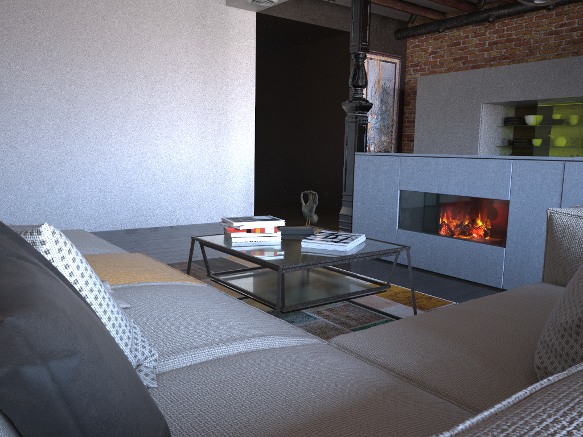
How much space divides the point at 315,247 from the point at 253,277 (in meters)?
0.45

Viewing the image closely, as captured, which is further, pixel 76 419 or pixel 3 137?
pixel 3 137

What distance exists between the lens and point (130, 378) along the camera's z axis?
63 centimetres

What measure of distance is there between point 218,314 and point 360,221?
114 inches

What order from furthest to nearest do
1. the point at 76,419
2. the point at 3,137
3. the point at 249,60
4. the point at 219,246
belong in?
1. the point at 249,60
2. the point at 3,137
3. the point at 219,246
4. the point at 76,419

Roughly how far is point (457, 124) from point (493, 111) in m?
0.42

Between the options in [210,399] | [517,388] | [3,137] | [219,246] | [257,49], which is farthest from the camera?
[257,49]

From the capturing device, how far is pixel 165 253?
13.4ft

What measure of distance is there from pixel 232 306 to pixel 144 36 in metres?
4.39

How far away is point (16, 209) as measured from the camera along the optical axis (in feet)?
15.1

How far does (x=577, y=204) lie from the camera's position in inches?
109

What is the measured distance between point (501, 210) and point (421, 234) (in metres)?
0.63

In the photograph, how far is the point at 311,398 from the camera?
89 cm

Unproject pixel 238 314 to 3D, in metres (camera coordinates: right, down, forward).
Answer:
(-0.14, 0.25, 1.39)

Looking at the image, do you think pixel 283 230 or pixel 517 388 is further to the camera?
pixel 283 230

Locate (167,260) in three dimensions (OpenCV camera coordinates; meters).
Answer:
(-0.94, 0.29, 3.83)

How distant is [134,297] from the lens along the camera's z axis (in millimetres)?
1430

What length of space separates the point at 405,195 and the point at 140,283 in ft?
8.30

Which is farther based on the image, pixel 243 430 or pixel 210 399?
pixel 210 399

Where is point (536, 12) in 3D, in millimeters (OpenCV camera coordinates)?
(2839, -2422, 5849)

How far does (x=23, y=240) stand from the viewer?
0.75 meters

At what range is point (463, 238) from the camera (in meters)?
3.38

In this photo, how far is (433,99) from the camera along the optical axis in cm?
623
